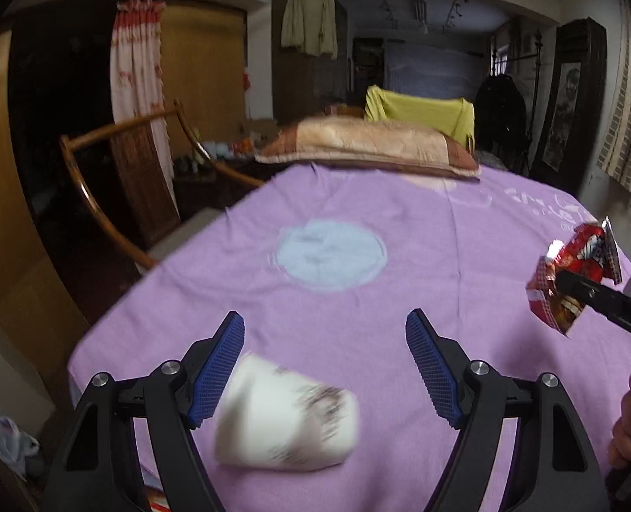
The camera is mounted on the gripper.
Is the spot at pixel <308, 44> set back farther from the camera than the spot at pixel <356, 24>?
no
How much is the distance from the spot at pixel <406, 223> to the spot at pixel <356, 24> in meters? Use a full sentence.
The distance from the spot at pixel <406, 223> to the spot at pixel <356, 24> is 5.32 meters.
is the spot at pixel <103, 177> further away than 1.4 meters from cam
yes
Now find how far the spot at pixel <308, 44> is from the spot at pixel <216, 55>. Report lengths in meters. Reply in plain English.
Straight-line distance, the spot at pixel <216, 55> to the spot at pixel <308, 44>: 0.80 meters.
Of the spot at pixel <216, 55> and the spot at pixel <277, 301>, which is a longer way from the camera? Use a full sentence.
Between the spot at pixel <216, 55> and the spot at pixel <277, 301>, the object deeper in the scene is the spot at pixel <216, 55>.
